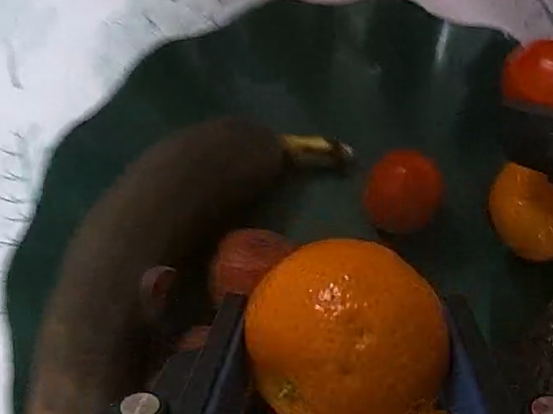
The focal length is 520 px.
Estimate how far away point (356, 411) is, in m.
0.089
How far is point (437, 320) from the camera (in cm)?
9.7
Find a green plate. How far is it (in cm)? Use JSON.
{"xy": [371, 73], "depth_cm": 19.6}
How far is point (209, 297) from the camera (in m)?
0.154
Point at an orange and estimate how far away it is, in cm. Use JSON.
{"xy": [347, 332], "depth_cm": 8.9}
